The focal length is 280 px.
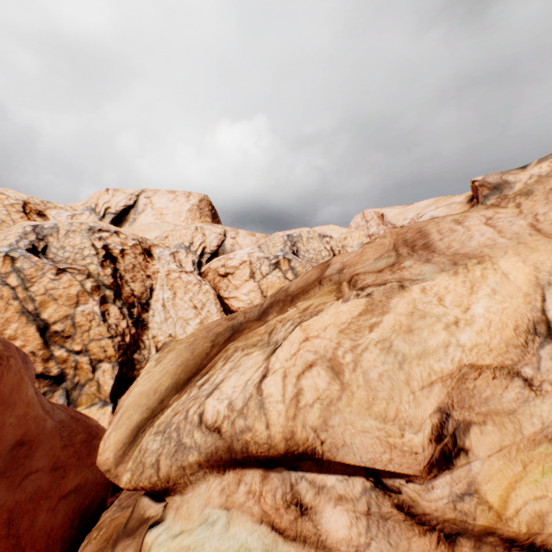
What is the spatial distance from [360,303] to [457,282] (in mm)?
1735

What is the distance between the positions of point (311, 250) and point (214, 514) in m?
37.1

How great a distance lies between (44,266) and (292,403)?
92.1ft

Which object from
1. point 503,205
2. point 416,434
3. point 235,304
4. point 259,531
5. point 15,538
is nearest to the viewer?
point 416,434

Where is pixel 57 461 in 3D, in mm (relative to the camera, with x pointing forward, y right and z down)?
(8031, -6362, 5409)

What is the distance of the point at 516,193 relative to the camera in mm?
9734

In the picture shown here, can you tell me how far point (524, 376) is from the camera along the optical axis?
4.09 meters

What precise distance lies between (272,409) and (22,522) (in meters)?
7.28

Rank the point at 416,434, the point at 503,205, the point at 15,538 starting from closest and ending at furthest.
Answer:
the point at 416,434 < the point at 15,538 < the point at 503,205

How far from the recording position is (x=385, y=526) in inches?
158

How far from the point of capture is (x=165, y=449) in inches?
217

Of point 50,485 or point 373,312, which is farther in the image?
point 50,485

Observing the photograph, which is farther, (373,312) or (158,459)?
(158,459)

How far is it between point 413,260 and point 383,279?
1.05m

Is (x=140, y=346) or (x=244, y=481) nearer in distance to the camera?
(x=244, y=481)

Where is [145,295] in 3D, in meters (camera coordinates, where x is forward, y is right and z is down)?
(30.08, -14.24, 2.11)

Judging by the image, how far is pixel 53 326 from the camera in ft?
75.9

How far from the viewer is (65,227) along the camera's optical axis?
86.8ft

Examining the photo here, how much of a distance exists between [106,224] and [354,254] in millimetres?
30269

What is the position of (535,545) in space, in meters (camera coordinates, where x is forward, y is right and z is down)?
(3.86, 3.63, 3.77)

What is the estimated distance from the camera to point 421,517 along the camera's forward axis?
4.02 metres

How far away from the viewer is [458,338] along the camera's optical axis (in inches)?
160

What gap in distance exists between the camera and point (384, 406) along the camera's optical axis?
3801mm
